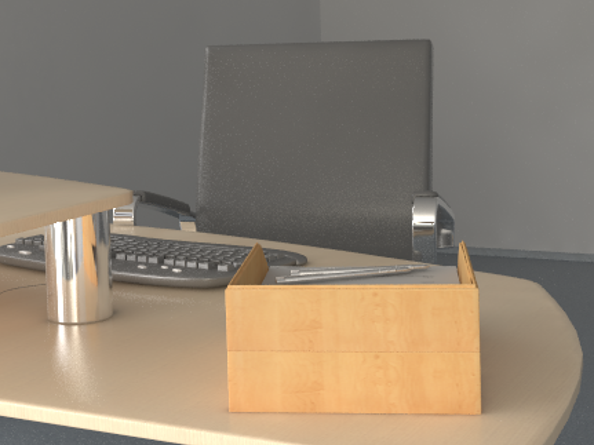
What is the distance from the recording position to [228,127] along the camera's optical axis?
2.56 m

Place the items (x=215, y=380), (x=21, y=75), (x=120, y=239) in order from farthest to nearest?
1. (x=21, y=75)
2. (x=120, y=239)
3. (x=215, y=380)

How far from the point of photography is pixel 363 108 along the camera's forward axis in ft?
8.22

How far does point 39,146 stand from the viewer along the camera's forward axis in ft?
13.1

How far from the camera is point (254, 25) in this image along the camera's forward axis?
5.32 m

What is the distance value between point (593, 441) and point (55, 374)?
7.35 ft

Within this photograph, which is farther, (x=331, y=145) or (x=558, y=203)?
(x=558, y=203)

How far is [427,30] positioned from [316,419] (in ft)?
15.6

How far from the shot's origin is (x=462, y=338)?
1.10 metres

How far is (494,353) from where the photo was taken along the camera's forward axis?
1309 mm

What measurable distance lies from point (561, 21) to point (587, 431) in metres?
2.61

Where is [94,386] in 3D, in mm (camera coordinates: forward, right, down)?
(1218, -201, 161)

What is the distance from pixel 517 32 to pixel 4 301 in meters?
4.27

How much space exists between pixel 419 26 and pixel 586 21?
2.53 feet

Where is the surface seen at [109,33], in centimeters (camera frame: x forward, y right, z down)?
(433, -67, -68)

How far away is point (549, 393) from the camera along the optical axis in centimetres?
117

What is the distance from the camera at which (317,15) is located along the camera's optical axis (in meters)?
5.91

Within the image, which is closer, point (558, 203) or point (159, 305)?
point (159, 305)

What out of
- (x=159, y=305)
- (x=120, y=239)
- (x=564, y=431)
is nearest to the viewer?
(x=159, y=305)

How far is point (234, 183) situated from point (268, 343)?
1427 millimetres

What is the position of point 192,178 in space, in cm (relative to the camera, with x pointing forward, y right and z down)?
(490, -42, -18)

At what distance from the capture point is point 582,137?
5.48 meters
